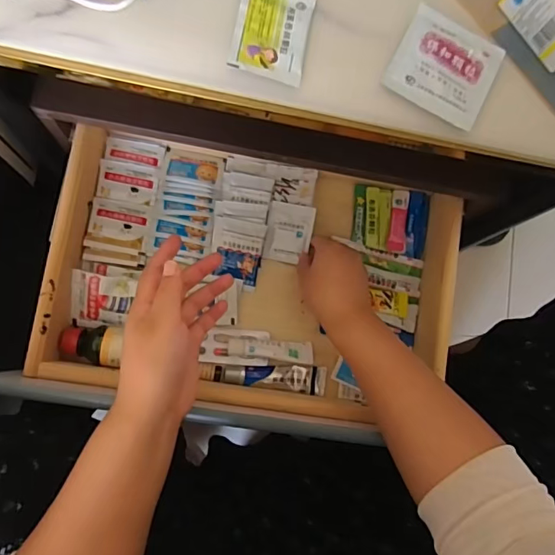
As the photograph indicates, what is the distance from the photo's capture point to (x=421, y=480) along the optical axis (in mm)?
358

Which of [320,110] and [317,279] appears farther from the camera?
[317,279]

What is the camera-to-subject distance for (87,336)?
1.578 ft

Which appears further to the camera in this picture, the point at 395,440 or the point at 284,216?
the point at 284,216

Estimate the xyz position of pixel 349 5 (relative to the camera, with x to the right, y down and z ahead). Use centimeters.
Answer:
(5.0, -18.8, 32.8)

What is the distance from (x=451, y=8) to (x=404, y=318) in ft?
1.02

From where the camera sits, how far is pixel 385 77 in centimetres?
32.2

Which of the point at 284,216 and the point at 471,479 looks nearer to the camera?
the point at 471,479

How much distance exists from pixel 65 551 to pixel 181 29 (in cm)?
34.8

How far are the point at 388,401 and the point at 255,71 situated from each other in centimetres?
27.7

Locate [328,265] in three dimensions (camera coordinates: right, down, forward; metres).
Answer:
(0.050, -0.011, 0.451)

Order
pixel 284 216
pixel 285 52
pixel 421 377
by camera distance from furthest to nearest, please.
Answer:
1. pixel 284 216
2. pixel 421 377
3. pixel 285 52

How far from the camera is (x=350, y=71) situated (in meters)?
0.32

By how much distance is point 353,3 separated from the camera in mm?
329

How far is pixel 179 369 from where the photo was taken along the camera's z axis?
0.33 meters

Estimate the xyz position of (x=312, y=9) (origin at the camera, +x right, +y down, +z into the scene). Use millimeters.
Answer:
(25, -184, 325)

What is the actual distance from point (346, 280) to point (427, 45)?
0.20 metres

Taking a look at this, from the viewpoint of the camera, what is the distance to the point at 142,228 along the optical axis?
522 mm

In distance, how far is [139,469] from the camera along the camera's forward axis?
0.31 meters

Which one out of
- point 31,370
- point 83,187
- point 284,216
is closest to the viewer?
point 31,370

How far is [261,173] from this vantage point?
54.5cm

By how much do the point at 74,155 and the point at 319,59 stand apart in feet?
0.93

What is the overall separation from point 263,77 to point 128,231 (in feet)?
0.89
